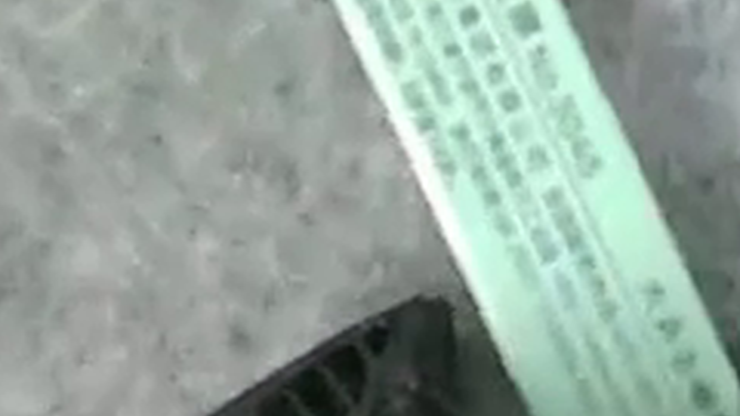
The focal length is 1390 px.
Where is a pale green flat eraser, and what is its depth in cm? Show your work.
Position in the image: (525, 183)
Edge pixels: (439, 224), (623, 137)
Apparent size = √((623 − 439)² + (224 − 137)²) = 204 px
True size ≈ 1.7 cm
Distance from the camera = focal length × true size ÷ apparent size = 1390 × 1.7 ÷ 204 = 11.6 cm
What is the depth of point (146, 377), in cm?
11.6
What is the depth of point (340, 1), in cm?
11.5
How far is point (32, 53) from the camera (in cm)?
11.5
